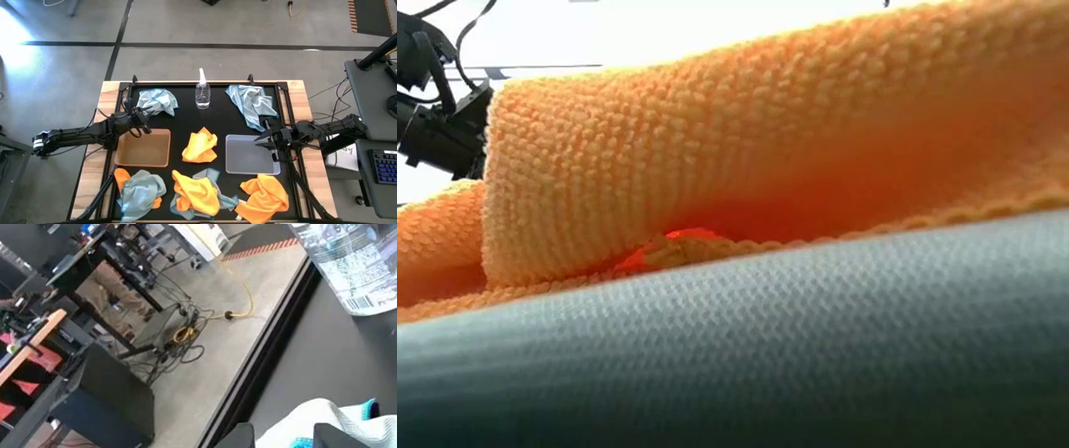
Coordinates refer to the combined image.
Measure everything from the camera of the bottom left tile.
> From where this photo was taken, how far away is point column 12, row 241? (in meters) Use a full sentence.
The z-distance from the camera to point column 12, row 241 is 2.83 m.
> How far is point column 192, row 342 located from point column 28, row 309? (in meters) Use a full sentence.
A string stretched from point column 192, row 342 to point column 28, row 309 would measure 1.17 m.
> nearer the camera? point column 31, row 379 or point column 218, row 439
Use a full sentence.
Of point column 31, row 379 and point column 218, row 439, nearest the camera position is point column 218, row 439.
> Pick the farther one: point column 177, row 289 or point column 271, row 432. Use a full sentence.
For point column 177, row 289 versus point column 271, row 432, the deeper object is point column 177, row 289.
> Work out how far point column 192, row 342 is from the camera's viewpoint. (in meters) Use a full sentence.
In camera coordinates, point column 192, row 342 has a depth of 3.02 m.
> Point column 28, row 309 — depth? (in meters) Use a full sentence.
The camera is separated from point column 28, row 309 by 2.80 m.
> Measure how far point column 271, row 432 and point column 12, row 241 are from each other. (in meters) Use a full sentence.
The estimated distance from point column 12, row 241 to point column 271, row 432 is 3.00 m.
